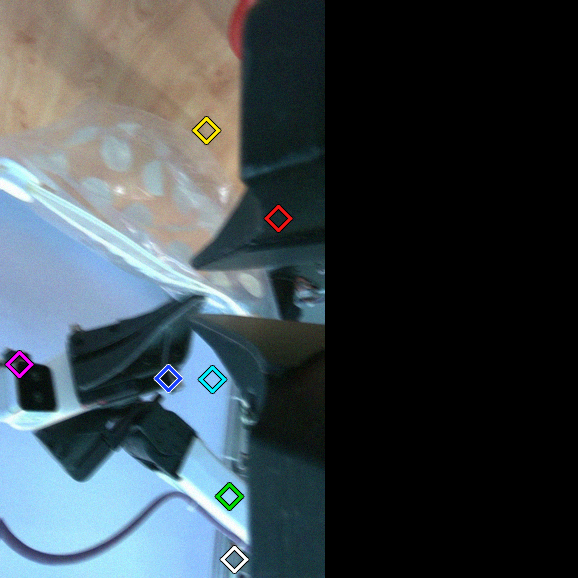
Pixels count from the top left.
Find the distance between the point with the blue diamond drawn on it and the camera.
274 millimetres

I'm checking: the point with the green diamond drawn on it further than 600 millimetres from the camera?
nope

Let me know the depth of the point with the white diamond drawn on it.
697 millimetres

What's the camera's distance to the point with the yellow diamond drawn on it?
368 millimetres

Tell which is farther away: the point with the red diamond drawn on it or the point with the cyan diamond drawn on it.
the point with the cyan diamond drawn on it

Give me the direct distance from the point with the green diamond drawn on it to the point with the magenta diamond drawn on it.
303 millimetres

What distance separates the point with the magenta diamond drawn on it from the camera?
225 millimetres

